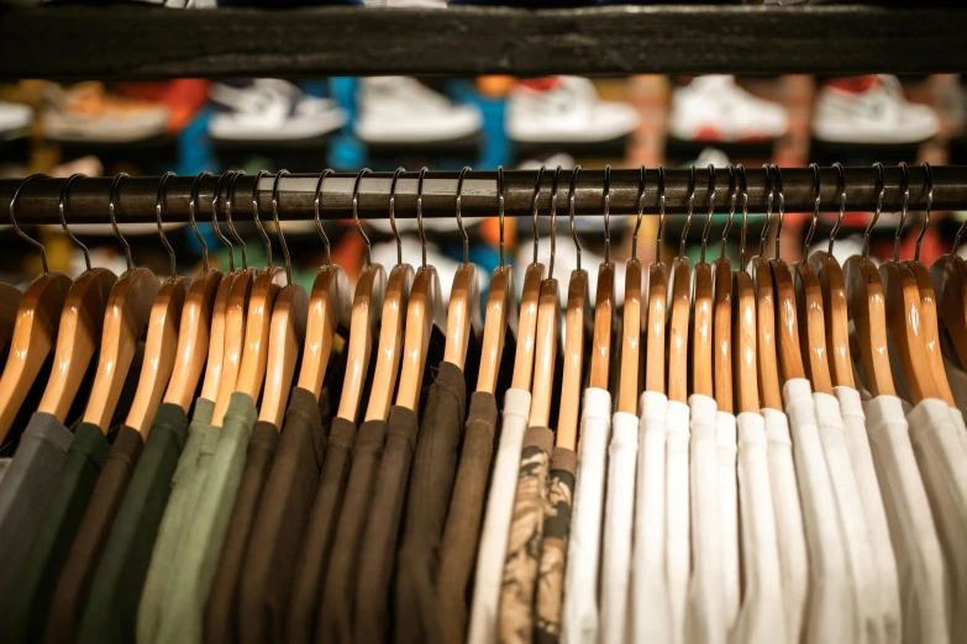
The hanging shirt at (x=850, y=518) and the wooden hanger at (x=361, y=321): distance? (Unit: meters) 0.352
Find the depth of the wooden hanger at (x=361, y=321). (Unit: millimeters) 605
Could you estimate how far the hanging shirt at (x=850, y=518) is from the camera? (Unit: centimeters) 50.1
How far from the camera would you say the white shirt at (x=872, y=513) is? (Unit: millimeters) 508
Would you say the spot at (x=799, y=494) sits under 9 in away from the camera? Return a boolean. false
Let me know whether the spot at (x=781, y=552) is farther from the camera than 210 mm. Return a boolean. true
